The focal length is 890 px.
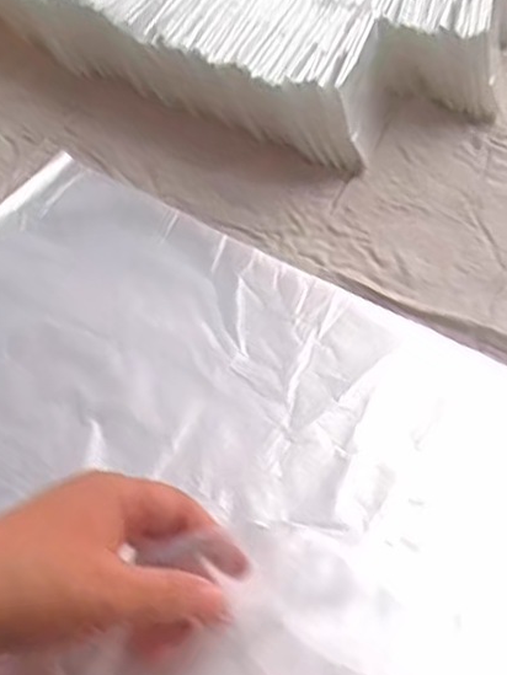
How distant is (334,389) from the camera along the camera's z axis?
44.5 cm

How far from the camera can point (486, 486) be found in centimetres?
41.9

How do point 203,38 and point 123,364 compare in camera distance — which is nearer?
point 123,364

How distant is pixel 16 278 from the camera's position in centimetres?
47.0

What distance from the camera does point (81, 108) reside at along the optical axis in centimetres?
56.8

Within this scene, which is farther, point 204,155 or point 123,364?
point 204,155

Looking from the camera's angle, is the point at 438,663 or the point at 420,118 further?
the point at 420,118

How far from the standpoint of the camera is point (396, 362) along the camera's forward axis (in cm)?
45.8

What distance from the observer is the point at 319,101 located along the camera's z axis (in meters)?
0.516

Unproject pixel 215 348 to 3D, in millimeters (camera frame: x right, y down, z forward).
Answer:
(-19, 6, 452)

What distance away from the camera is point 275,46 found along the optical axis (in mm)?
530

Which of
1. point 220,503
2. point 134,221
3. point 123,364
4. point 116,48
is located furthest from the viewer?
point 116,48

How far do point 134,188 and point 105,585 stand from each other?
274 mm

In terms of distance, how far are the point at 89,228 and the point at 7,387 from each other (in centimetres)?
11.2

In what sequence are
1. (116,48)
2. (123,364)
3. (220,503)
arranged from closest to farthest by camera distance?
(220,503), (123,364), (116,48)

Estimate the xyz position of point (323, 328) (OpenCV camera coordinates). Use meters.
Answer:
(0.036, -0.005, 0.467)

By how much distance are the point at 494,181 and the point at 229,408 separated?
235mm

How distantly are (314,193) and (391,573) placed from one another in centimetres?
23.9

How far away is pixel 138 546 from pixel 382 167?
0.300 meters

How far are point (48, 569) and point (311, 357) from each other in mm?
193

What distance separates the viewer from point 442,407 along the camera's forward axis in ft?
1.452

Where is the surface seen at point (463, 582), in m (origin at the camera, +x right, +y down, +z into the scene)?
(0.090, 0.105, 0.388)

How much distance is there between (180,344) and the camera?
17.84 inches
